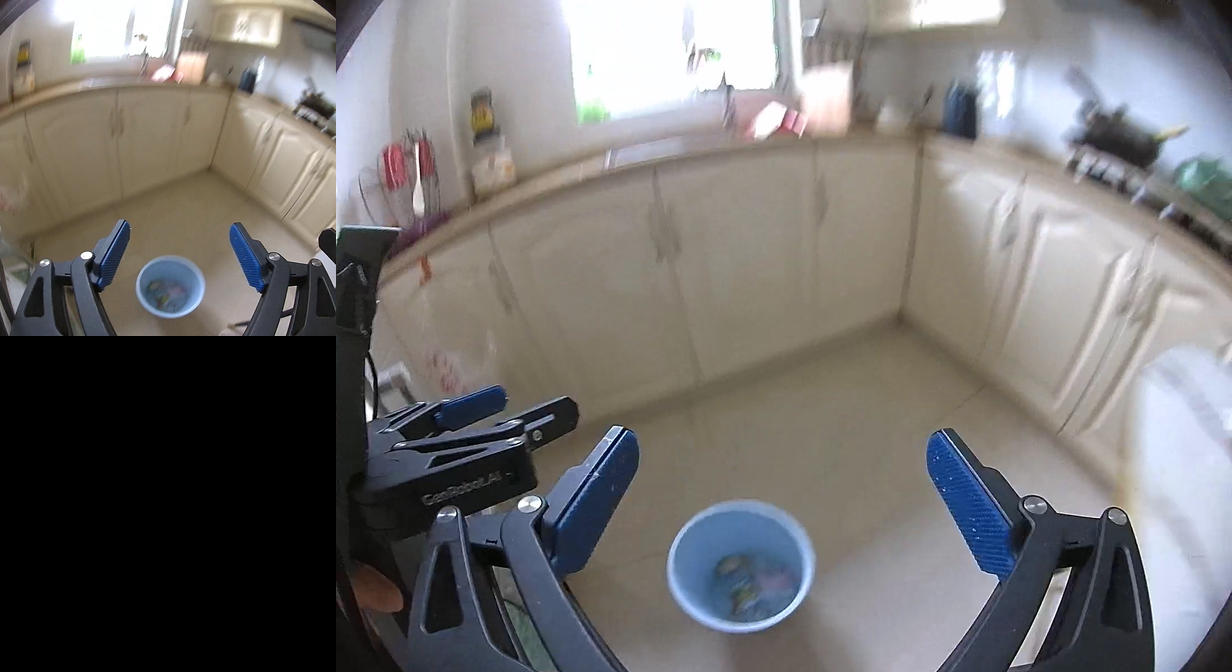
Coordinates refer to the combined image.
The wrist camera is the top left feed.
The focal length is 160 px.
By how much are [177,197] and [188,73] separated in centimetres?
94.8

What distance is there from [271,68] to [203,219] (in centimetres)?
156.0

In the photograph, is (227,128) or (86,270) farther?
(227,128)

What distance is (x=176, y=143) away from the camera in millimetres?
1028

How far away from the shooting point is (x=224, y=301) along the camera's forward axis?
21.94 inches

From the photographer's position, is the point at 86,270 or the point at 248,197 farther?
the point at 248,197

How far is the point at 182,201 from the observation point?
3.685 feet

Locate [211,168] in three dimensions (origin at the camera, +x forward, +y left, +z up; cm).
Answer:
(148.6, -40.7, 0.1)

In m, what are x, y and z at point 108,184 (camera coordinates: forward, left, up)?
(0.882, 0.342, -0.088)

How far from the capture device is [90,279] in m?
0.062

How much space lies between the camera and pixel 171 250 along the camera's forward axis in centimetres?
81.1

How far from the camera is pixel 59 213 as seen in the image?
756mm

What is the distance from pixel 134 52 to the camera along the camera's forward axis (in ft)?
3.246

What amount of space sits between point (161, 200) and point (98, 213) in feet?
1.471

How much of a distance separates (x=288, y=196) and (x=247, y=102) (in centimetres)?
74.8

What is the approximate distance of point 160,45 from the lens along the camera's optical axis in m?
1.213

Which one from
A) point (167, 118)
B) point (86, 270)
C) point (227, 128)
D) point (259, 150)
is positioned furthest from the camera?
point (227, 128)
